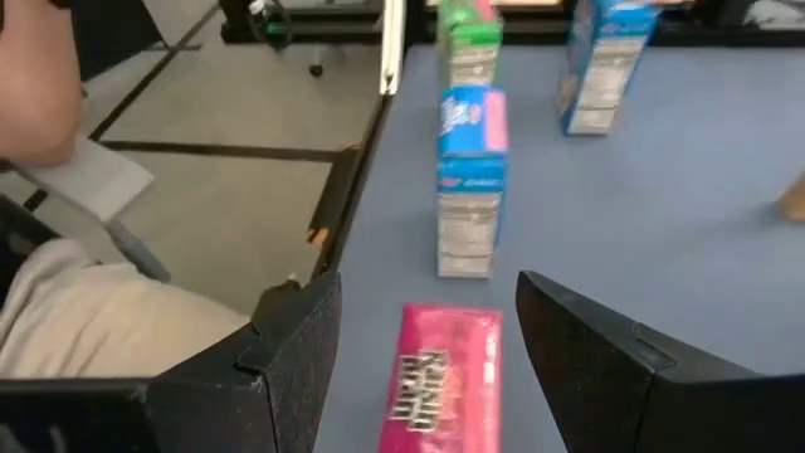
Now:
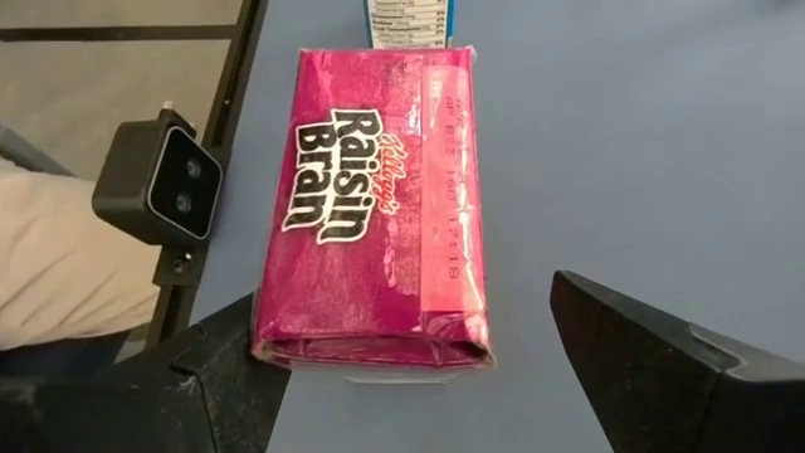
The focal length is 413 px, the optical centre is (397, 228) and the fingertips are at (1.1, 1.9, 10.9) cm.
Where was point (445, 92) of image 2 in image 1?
[485, 344]
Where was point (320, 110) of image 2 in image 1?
[414, 347]
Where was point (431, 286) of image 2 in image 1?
out of view
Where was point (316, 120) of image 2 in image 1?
[412, 353]
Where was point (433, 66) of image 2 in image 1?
[479, 326]
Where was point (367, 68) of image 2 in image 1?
[443, 324]
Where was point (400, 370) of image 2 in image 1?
out of view
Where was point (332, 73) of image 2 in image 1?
[423, 325]
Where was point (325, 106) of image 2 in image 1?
[417, 345]
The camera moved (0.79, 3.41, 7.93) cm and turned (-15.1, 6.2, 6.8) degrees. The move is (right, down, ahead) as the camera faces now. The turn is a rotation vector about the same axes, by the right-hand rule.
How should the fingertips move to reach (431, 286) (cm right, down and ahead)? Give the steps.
In image 1: out of view, so can't triangulate
Estimated depth: about 7.6 cm
Right of the camera = (x - centre x) * depth / focal length = (431 - 397) * 7.6 / 413 = 0.6 cm
Down from the camera = (y - centre y) * depth / focal length = (286 - 228) * 7.6 / 413 = 1.1 cm
From the fingertips = (right, down, depth) - fingertips = (0.6, 1.1, 7.6) - (1.1, 1.9, 10.9) = (-0.5, -0.8, -3.3) cm
Between the fingers? no
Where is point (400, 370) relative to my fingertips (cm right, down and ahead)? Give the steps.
In image 1: out of view, so can't triangulate
Estimated depth: about 9.2 cm
Right of the camera = (x - centre x) * depth / focal length = (400 - 397) * 9.2 / 413 = 0.1 cm
Down from the camera = (y - centre y) * depth / focal length = (370 - 228) * 9.2 / 413 = 3.2 cm
From the fingertips = (right, down, depth) - fingertips = (0.1, 3.2, 9.2) - (1.1, 1.9, 10.9) = (-1.0, 1.3, -1.7) cm
Between the fingers? yes
